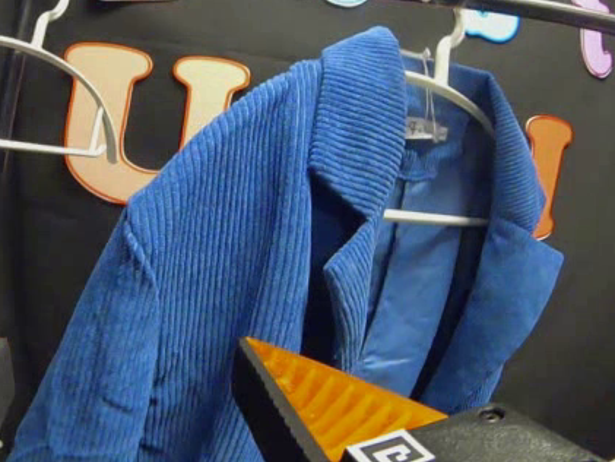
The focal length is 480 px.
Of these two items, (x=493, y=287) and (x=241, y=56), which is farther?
(x=241, y=56)

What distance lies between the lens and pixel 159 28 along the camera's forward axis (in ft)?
2.175

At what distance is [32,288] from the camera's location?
774 mm

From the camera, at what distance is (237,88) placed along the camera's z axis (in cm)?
71.9

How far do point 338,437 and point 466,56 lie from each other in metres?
0.869

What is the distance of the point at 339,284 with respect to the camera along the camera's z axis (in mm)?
211

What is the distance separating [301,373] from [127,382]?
9.1 centimetres

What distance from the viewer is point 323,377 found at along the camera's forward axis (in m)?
0.133

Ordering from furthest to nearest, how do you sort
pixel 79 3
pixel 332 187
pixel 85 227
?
pixel 85 227
pixel 79 3
pixel 332 187

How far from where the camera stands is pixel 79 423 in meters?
0.181

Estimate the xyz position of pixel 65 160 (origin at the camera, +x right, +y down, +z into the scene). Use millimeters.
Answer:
(-414, -130, 715)

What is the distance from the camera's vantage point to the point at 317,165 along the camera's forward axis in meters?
0.209

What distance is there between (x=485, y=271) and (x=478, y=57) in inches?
25.12

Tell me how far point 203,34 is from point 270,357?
69.3cm

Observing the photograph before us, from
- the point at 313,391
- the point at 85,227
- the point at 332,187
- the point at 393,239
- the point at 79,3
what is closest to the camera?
the point at 313,391

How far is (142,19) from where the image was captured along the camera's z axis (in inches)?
25.60

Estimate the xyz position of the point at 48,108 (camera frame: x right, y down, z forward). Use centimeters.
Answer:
(-43.7, -23.0, 68.0)

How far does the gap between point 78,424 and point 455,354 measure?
28.1 cm

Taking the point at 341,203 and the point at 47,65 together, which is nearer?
the point at 341,203

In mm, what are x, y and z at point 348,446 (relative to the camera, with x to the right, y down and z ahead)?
(14, 55, 95)

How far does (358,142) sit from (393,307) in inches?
6.81

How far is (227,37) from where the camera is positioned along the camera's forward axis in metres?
0.699

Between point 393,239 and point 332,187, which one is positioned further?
point 393,239
